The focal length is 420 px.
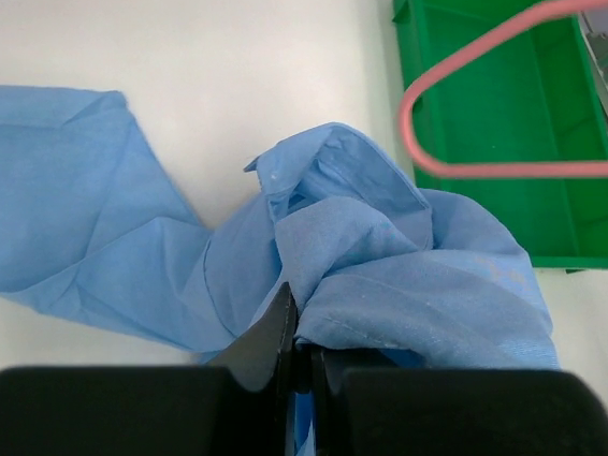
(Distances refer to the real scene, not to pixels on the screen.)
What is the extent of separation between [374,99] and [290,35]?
0.378 feet

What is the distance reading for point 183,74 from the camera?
413mm

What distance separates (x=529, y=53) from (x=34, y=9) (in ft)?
1.927

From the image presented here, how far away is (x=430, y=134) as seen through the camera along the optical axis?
419 millimetres

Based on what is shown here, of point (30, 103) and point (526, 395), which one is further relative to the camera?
point (30, 103)

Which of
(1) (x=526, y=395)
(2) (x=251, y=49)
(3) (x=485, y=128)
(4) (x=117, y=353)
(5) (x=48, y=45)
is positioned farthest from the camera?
(3) (x=485, y=128)

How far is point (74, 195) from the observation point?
346mm

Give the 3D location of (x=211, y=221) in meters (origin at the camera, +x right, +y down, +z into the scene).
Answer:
(-0.083, -0.006, 0.378)

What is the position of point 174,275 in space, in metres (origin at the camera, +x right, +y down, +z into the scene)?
(-0.107, 0.039, 0.348)

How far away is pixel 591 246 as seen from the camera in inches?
19.02

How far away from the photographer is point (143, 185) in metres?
0.366

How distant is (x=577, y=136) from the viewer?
51.1cm

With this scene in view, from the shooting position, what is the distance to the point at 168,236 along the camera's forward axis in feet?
1.161

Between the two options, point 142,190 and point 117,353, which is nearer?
point 117,353

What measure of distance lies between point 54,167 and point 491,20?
22.00 inches

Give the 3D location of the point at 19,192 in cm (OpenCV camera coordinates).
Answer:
(-22.4, -2.8, 33.2)

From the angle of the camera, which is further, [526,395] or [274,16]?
[274,16]

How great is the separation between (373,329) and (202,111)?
1.190ft

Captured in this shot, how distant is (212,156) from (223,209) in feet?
0.177

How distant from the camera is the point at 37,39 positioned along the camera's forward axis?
38.0cm

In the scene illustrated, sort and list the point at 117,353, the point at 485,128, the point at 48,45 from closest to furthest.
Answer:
1. the point at 117,353
2. the point at 48,45
3. the point at 485,128

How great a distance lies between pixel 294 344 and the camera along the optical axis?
97 millimetres

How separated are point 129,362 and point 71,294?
0.069 meters
